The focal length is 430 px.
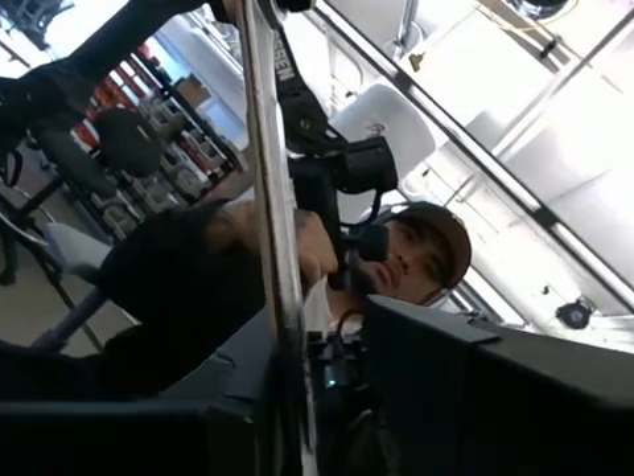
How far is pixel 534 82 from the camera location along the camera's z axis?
264.5cm

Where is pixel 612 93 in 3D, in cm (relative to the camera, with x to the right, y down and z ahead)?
(160.9, -79.0, 243.4)

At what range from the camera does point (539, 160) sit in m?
3.038

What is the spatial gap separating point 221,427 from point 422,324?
4.8 cm

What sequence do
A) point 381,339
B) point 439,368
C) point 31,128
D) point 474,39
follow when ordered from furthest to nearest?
point 474,39 → point 31,128 → point 381,339 → point 439,368

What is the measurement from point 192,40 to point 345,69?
1.270m

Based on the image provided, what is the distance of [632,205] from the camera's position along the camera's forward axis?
274.8cm

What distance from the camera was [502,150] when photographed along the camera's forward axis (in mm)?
2876

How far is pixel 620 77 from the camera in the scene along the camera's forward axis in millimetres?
2353

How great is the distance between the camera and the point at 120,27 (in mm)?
489

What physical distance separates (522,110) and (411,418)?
3.054m

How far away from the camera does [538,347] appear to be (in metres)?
0.062

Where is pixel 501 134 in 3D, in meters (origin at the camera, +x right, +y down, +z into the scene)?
(1.184, -0.669, 2.838)

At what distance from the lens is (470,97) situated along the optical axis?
2950mm

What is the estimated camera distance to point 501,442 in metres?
0.059

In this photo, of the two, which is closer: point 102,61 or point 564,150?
point 102,61

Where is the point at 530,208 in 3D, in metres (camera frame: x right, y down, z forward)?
(1.406, -0.196, 2.915)

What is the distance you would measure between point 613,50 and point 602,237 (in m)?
1.368

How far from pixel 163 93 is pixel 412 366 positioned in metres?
3.183

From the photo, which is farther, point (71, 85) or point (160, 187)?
point (160, 187)

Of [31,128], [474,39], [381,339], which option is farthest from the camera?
[474,39]

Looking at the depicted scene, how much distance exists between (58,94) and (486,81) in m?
2.848

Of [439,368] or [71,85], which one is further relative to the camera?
[71,85]
